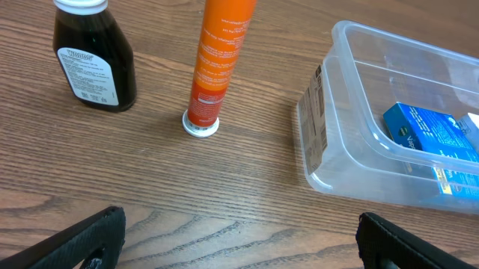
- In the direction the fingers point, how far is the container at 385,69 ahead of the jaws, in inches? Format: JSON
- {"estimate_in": 7.0}
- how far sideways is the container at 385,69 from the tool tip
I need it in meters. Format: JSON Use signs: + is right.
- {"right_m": 0.146}
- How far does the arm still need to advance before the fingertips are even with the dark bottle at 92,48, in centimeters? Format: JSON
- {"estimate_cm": 9.5}
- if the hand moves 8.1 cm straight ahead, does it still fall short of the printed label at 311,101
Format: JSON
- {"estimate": true}
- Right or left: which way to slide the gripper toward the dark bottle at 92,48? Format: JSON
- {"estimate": "left"}
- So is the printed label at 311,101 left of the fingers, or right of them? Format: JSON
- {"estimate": "right"}
